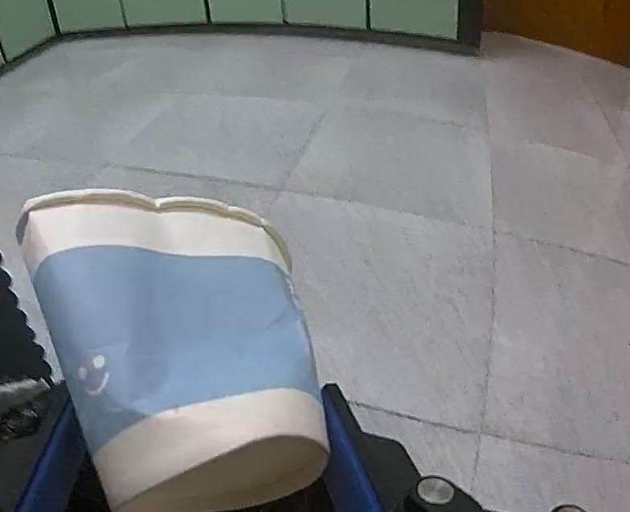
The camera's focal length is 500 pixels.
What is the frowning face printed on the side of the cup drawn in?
The face is smiling, not frowning, and it is drawn in white.

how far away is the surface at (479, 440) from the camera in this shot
65.3 cm

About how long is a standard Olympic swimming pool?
50 metres

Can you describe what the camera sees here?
A crumpled paper cup is held between the dark and blue jaws of a gripper in the foreground. Behind it is a grey tiled floor, with pale green panels along the far edge and a brown surface in the upper right corner.

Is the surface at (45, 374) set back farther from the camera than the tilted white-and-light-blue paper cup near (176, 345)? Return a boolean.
true

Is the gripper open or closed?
It is partly closed, with its jaws squeezing an object between them.

